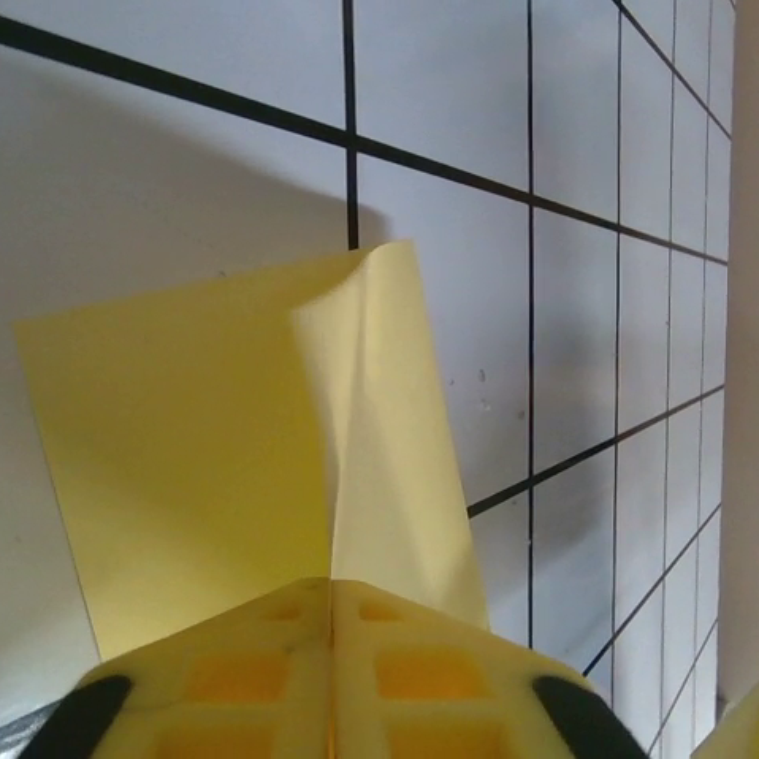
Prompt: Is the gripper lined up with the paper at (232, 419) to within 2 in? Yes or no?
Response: yes

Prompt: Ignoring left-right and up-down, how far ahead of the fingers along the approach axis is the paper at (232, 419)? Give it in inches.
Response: 1.3

